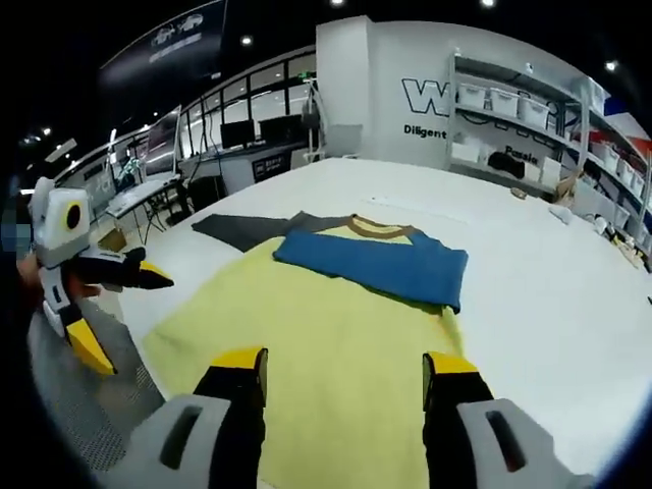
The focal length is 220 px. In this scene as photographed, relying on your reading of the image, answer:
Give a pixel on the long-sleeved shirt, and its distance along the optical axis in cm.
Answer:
(336, 346), 20.7 cm

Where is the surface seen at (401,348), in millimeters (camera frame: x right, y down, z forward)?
(66, 96, 199)

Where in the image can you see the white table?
[550,336]

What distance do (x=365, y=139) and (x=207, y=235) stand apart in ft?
7.58

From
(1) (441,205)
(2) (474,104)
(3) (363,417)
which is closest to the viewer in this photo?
(3) (363,417)

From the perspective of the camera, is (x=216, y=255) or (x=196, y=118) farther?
(x=196, y=118)

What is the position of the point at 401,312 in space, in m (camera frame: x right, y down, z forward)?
(0.076, 0.067, 0.240)

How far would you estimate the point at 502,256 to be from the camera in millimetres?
323

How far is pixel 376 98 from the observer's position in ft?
6.89

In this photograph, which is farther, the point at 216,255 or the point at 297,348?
the point at 216,255

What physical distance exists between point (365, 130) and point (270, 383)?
2.56 metres

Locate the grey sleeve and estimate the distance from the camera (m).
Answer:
(250, 228), 0.432 m

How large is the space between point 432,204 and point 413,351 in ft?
1.46

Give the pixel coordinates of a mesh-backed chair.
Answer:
(92, 397)

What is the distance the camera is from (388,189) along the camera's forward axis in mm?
630

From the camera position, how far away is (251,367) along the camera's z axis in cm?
7.6

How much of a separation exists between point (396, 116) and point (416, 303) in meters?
2.65

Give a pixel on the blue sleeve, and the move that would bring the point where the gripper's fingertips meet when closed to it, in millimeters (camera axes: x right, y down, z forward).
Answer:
(377, 267), offset (46, -38, 174)

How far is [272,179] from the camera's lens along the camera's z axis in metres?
0.79

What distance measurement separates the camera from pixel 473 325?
212 millimetres

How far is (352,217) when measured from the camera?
0.44 meters

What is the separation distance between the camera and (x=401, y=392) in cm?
15.9
